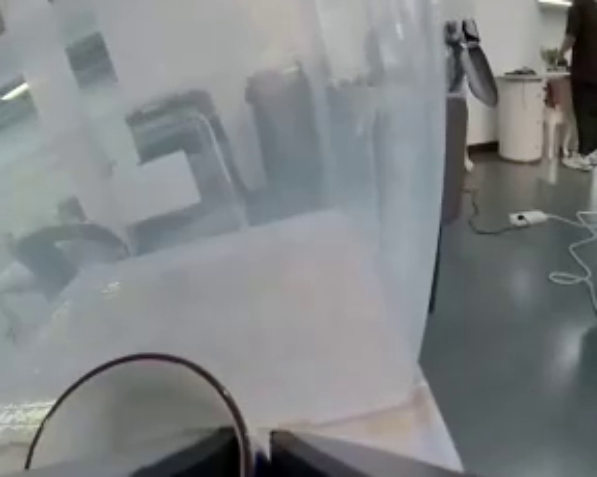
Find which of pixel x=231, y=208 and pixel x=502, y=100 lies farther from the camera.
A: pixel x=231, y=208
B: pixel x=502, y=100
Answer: B
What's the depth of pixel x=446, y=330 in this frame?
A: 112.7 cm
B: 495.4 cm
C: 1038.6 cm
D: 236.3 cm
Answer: A
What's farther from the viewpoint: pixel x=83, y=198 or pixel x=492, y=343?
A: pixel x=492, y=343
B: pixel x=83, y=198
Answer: A
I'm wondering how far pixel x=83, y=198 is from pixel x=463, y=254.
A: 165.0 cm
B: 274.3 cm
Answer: A
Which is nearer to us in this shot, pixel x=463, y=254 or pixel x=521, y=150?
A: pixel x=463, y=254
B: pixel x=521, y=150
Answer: A
